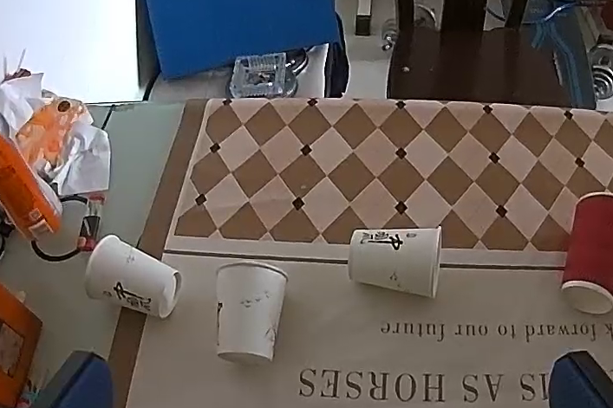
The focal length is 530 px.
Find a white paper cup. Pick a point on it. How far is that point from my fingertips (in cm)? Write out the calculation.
Where the fingertips would meet: pixel (325, 339), depth ~ 13.1 cm
White paper cup: pixel (248, 286), depth ~ 50.5 cm
Forward = object depth - fingertip depth = 50.5 - 13.1 = 37.4 cm
Right of the fingertips ~ -7.5 cm
Down from the fingertips ~ 4.8 cm
Total distance = sqrt(forward**2 + right**2 + down**2) = sqrt(37.4**2 + (-7.5)**2 + 4.8**2) = 38.4 cm
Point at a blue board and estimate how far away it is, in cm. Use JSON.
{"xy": [219, 4], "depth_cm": 116.4}
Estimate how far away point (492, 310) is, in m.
0.543
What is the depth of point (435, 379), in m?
0.503
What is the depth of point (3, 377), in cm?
47.2
